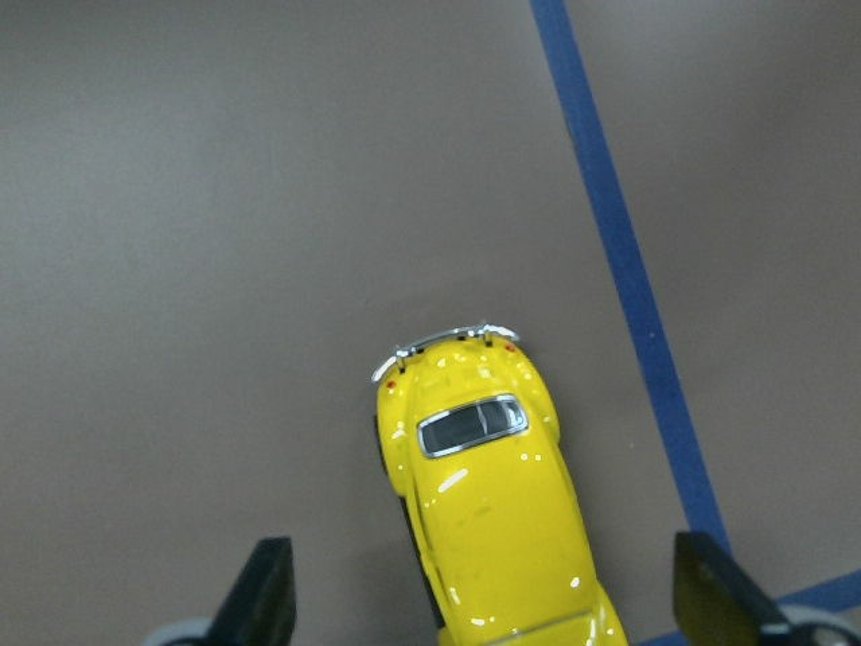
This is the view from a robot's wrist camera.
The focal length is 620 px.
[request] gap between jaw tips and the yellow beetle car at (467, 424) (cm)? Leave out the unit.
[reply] 3.6
